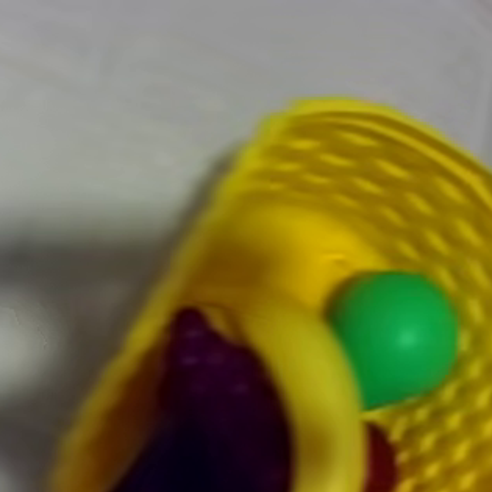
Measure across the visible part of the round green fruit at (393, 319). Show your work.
Physical size ≈ 6.1 cm
Edge pixels: (374, 271), (423, 393)
Apparent size = √((423 − 374)² + (393 − 271)²) = 131 px
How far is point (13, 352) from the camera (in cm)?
26.7
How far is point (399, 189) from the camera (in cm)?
26.3
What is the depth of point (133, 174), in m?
0.29
